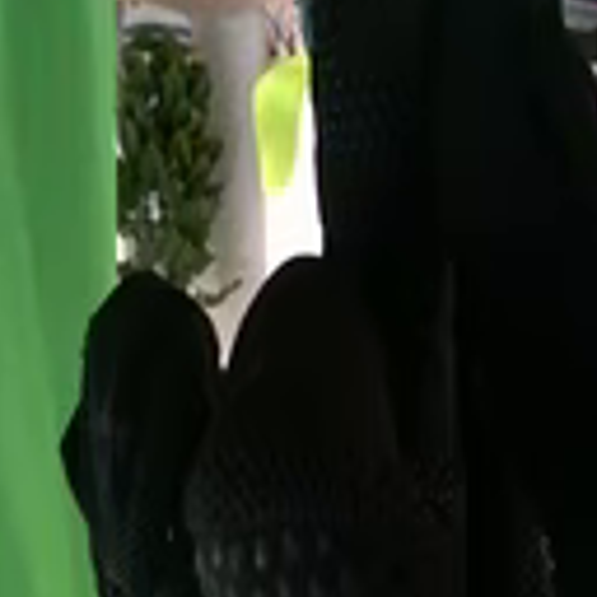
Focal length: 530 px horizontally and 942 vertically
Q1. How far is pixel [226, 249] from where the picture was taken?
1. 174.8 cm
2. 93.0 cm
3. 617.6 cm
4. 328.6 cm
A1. 1

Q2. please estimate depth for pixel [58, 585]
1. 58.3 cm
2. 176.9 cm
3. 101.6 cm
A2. 3

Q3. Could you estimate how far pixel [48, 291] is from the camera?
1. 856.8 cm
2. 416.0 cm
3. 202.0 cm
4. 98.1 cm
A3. 4

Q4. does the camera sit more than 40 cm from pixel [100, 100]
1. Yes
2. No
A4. 1

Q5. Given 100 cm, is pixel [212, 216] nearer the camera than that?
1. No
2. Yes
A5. 1

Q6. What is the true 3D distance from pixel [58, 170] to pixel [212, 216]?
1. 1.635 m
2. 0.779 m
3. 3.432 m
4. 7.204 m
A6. 2

